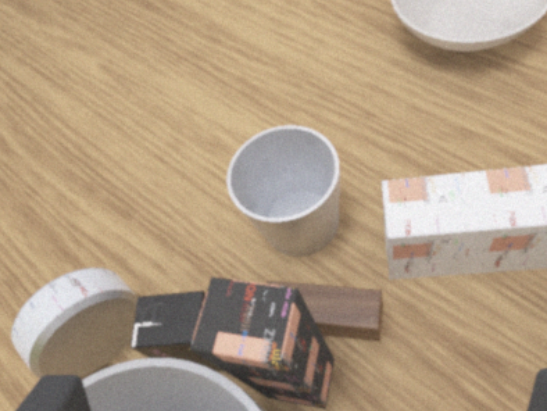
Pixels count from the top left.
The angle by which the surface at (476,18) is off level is 0°.
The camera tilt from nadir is 33°.
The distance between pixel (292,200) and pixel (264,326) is 0.217 m.
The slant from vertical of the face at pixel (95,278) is 38°.
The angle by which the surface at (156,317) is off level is 0°.
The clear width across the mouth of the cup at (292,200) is 0.077 m.
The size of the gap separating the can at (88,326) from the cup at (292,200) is 0.102 m.
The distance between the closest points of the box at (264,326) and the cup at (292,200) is 0.069 m.
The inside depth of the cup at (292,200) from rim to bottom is 0.076 m.
